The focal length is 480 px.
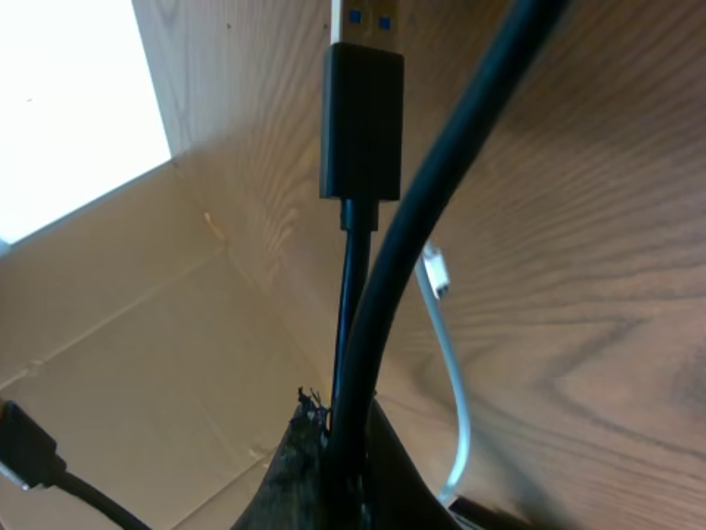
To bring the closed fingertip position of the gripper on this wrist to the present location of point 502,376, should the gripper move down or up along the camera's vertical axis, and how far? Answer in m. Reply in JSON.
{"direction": "down", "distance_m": 0.041}

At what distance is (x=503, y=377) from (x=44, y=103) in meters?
0.673

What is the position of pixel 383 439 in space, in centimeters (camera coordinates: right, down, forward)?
(0.5, 2.7, 7.4)

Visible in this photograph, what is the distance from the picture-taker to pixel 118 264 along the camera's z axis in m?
0.900

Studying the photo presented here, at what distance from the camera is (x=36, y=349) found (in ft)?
2.724

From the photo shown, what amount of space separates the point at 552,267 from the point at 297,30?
203mm

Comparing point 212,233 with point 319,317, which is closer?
point 319,317

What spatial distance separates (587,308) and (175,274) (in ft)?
2.749

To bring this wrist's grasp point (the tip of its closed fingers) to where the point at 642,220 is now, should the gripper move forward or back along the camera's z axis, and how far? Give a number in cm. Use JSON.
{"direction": "forward", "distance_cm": 8.2}

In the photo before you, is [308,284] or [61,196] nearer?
[308,284]

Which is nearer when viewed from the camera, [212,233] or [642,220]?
[642,220]

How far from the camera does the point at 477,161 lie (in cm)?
22.9

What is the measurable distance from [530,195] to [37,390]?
3.010 feet

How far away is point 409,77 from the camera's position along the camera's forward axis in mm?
234

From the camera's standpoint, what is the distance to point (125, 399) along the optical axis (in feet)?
2.800

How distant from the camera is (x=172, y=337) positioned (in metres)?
0.899

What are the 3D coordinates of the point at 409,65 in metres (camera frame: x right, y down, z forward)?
(0.027, -0.095, 0.229)

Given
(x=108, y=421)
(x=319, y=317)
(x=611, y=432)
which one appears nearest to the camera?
(x=611, y=432)

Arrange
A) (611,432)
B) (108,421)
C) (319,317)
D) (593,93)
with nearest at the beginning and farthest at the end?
1. (593,93)
2. (611,432)
3. (319,317)
4. (108,421)

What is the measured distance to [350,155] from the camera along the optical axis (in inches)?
3.74

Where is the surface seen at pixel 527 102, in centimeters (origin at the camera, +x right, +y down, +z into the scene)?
(6.7, -6.3, 18.7)

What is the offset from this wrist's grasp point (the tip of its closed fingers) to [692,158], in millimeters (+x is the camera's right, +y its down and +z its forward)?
(109, -67, 56)

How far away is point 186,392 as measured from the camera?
2.906ft

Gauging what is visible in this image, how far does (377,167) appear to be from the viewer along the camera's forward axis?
9.7 cm

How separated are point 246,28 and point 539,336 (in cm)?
29.3

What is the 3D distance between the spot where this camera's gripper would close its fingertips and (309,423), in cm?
1.6

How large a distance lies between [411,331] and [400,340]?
3.7 cm
